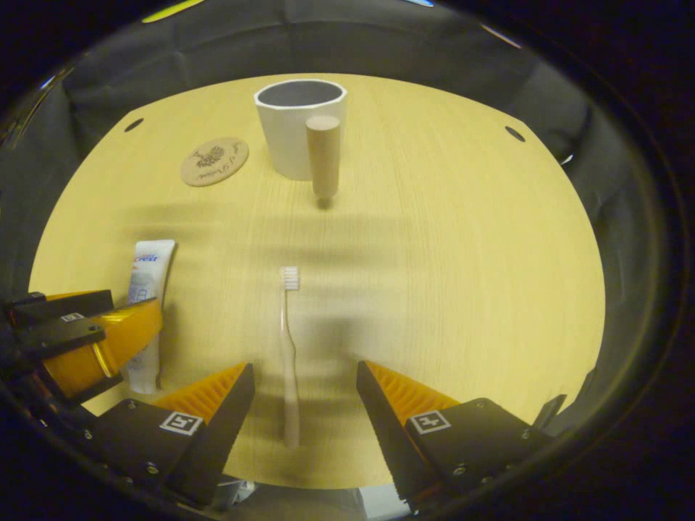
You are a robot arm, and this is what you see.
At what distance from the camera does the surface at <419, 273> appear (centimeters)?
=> 20.1
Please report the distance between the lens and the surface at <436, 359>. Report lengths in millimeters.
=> 174
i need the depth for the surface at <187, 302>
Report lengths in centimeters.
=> 16.9
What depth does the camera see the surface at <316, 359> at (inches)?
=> 6.5
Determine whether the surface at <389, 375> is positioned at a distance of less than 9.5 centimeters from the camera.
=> No.
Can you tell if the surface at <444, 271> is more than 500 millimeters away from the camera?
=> No.
